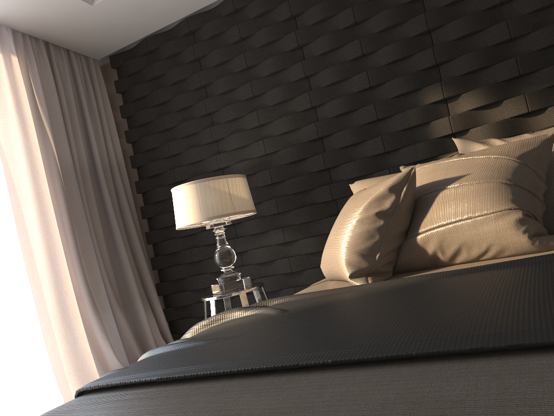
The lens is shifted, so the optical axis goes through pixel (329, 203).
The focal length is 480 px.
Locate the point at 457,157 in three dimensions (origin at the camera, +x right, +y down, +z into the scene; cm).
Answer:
(49, -17, 182)

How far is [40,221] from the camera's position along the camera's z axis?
291 cm

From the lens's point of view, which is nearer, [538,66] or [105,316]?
[538,66]

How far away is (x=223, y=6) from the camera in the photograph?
3.24 m

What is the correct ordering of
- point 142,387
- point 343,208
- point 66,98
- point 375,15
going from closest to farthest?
point 142,387 < point 343,208 < point 375,15 < point 66,98

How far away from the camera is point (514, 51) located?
2521mm

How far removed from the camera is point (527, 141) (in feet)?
5.75

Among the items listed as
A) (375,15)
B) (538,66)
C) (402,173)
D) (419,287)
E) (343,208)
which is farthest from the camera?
(375,15)

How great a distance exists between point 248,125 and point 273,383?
2520mm

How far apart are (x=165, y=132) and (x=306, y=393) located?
10.2ft

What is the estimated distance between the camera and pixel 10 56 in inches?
116

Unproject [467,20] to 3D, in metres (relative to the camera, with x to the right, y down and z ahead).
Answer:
(0.75, -0.99, 2.57)

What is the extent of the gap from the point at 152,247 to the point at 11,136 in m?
1.24

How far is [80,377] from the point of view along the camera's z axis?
290 cm

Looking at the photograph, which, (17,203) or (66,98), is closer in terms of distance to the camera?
(17,203)

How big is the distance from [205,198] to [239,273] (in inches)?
19.1

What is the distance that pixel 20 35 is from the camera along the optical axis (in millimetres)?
3078

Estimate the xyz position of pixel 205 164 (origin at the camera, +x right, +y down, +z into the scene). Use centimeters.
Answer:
(-88, -28, 339)

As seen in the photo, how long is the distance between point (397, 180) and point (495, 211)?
1.16ft

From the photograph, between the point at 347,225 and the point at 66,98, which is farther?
the point at 66,98

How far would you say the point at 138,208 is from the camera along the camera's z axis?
3.77m

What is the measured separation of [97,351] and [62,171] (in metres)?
1.20

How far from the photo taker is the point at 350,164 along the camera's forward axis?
2.90 metres
